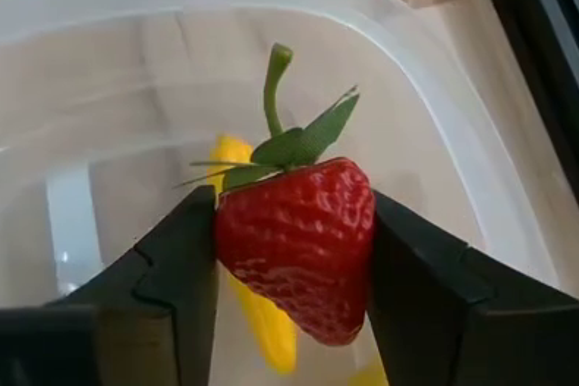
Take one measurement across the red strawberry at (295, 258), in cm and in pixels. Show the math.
Physical size ~ 2.9 cm
Opposite edges: (295, 170), (295, 322)
Size in the image = 322 - 170 = 152 px
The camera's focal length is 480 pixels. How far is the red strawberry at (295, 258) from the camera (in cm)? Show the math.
Depth = focal length * physical size / size in the image = 480 * 2.9 / 152 = 9.2 cm
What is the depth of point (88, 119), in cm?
14.8
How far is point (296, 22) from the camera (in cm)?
16.7
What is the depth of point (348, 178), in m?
0.089
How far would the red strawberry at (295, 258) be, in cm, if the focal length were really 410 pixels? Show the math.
Depth = focal length * physical size / size in the image = 410 * 2.9 / 152 = 7.8 cm
